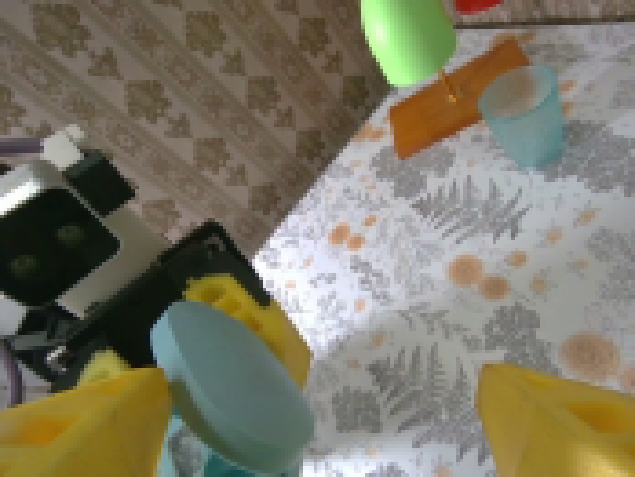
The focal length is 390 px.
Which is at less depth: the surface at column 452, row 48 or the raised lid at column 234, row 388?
raised lid at column 234, row 388
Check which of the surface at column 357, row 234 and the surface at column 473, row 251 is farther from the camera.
surface at column 357, row 234
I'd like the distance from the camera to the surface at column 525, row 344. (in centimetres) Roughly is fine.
37
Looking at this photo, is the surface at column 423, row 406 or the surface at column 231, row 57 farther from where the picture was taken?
surface at column 231, row 57
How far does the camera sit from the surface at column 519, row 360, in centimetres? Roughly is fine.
36
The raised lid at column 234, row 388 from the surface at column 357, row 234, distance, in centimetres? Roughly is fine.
50
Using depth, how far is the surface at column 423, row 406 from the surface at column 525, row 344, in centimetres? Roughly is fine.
12
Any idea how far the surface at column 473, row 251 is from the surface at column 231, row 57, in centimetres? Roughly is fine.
50
